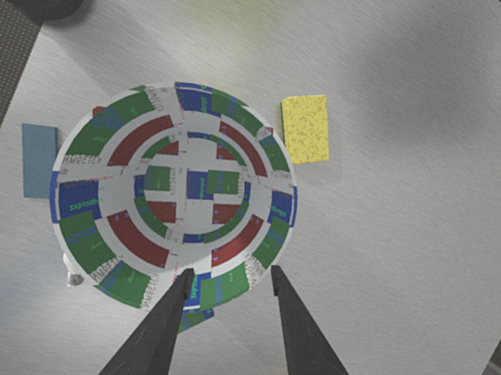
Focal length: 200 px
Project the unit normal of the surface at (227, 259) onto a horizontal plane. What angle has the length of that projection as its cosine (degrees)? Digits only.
13
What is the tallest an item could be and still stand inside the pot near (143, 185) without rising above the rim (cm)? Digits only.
11
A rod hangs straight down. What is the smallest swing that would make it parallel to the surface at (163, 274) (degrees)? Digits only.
13
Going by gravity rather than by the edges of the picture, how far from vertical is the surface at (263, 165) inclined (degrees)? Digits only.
13
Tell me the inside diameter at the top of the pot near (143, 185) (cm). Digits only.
18
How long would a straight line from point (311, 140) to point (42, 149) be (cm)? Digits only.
33
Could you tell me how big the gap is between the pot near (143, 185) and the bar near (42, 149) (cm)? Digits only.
9
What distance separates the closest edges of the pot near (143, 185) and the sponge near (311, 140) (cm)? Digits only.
5
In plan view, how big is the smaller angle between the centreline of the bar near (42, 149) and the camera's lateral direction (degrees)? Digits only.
84
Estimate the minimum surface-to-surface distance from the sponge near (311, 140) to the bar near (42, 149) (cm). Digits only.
27
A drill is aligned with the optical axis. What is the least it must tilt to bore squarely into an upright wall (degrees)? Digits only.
76
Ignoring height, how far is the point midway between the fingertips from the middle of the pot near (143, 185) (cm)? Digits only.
4
